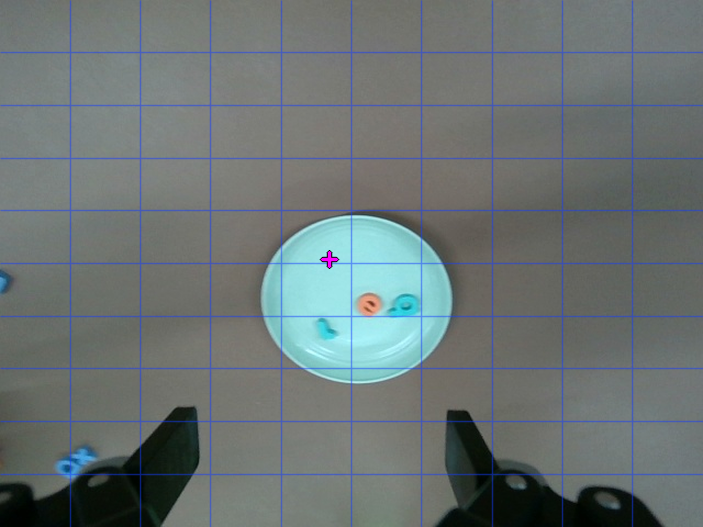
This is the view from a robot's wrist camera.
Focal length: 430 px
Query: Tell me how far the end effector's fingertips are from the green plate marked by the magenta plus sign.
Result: 29.1 centimeters
